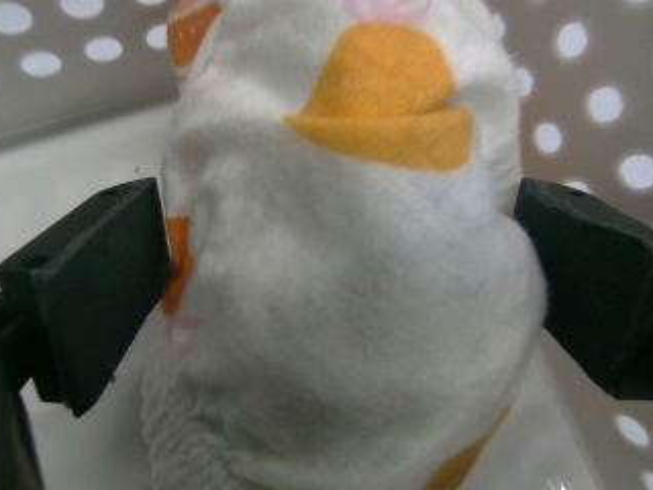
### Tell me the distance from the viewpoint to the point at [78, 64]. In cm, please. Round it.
10cm

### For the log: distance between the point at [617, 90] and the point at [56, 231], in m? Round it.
0.11m

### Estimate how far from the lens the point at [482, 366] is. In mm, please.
60mm

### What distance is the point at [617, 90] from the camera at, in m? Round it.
0.09m

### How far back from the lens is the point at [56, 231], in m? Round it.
0.07m

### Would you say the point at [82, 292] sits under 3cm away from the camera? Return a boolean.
False

